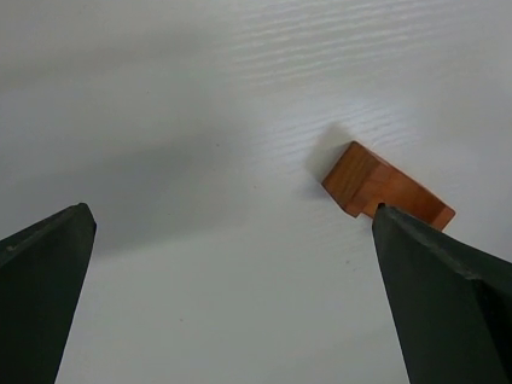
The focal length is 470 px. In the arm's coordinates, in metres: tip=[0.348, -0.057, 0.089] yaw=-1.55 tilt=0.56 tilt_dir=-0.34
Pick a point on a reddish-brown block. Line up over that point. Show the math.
Reddish-brown block: pixel (361, 180)
Spot straight below the gripper: (199, 138)
Offset right in the image ≈ 0.074 m
Offset up in the image ≈ -0.019 m
Image right, in the arm's axes = (cos(yaw), sin(yaw)) = (cos(-1.55), sin(-1.55)) = (0.021, -1.000)
Image up, in the arm's axes = (-sin(yaw), cos(yaw)) = (1.000, 0.021)
Move = offset right * image right + offset up * image up = 0.074 * (0.021, -1.000) + (-0.019) * (1.000, 0.021) = (-0.017, -0.074) m
New position = tip + move = (0.348, -0.057) + (-0.017, -0.074) = (0.331, -0.131) m
Distance to move = sqrt((-0.017)^2 + (-0.074)^2) = 0.076 m
Lined up before moving (within 0.02 m)? 0.076 >= 0.02, so no
